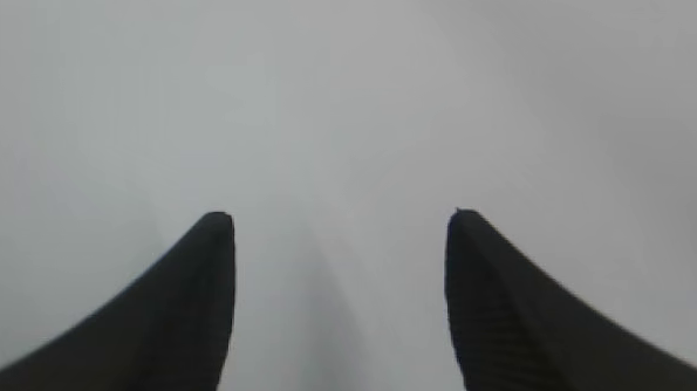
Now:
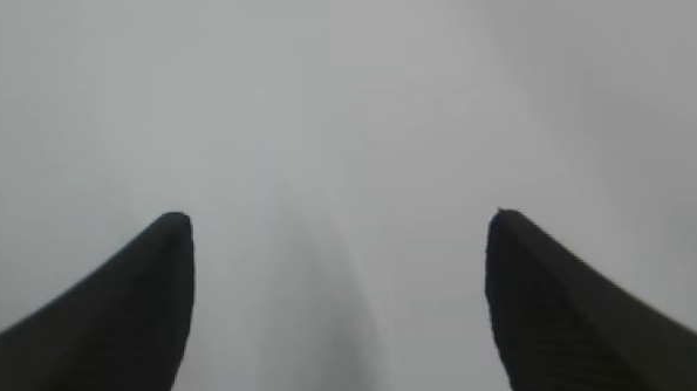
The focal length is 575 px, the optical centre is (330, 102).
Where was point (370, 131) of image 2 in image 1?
[321, 124]
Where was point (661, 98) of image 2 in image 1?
[608, 57]
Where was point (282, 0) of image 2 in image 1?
[223, 3]
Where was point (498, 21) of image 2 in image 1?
[442, 0]
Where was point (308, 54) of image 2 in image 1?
[253, 54]
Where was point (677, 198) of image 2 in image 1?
[631, 153]
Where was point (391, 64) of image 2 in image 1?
[338, 55]
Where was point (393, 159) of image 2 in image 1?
[346, 149]
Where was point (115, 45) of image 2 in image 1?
[54, 68]
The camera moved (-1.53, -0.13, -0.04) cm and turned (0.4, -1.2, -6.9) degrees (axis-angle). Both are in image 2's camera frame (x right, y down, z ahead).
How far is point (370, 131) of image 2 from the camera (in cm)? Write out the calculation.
In image 1: (321, 124)
Lens distortion: small
With the camera's turn undone = (321, 124) rotated by (-0.4, 1.2, 6.9) degrees = (330, 127)
Disparity in x = 330 - 370 = -40 px
Pixels from centre = 330 - 330 = 0 px
Depth = (focal length * move right - pixels from centre * move ahead) / disparity = (575 * (-1.53) - 0 * (-0.04)) / (-40) = (-879.75 - 0) / (-40) = -879.75 / (-40) = 22.0 cm
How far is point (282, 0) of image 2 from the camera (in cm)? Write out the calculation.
In image 1: (223, 3)
Lens distortion: small
With the camera's turn undone = (223, 3) rotated by (-0.4, 1.2, 6.9) degrees = (248, -4)
Disparity in x = 248 - 282 = -34 px
Pixels from centre = 248 - 330 = -82 px
Depth = (focal length * move right - pixels from centre * move ahead) / disparity = (575 * (-1.53) - (-82) * (-0.04)) / (-34) = (-879.75 - 3.28) / (-34) = -883.03 / (-34) = 26.0 cm
